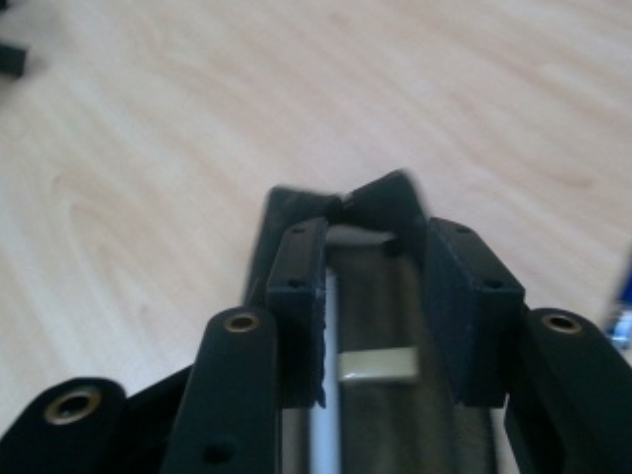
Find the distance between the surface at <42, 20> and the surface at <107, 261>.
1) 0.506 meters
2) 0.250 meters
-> 2
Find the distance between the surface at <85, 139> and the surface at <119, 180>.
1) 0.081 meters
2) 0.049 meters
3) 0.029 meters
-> 2
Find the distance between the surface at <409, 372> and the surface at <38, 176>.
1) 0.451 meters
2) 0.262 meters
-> 2
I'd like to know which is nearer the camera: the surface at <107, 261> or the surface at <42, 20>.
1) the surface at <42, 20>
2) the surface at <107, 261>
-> 2
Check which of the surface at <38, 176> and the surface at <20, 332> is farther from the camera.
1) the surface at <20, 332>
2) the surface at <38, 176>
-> 2
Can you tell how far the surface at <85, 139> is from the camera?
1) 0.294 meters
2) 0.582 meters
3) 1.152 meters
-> 1
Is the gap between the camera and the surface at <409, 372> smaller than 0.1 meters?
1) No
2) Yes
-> 1
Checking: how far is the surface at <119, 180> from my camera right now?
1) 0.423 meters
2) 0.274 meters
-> 2
